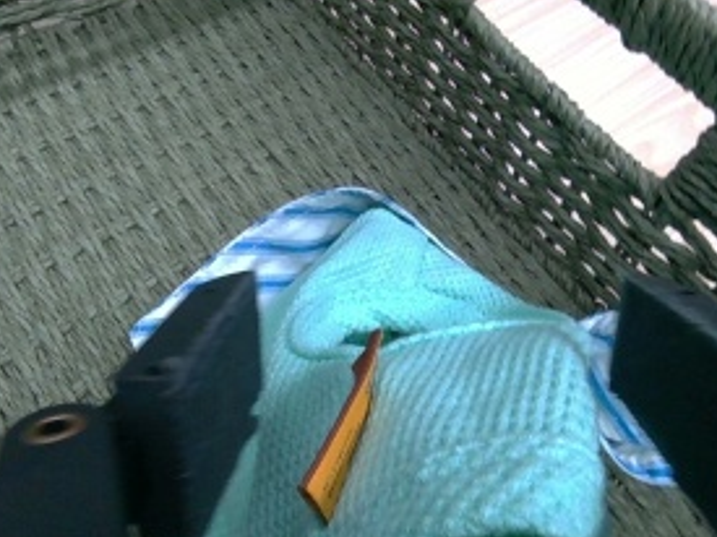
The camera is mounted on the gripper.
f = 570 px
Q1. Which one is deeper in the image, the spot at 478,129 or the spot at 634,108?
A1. the spot at 634,108

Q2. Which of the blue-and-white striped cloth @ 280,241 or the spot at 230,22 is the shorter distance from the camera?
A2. the blue-and-white striped cloth @ 280,241

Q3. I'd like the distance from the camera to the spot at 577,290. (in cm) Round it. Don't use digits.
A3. twenty-one centimetres

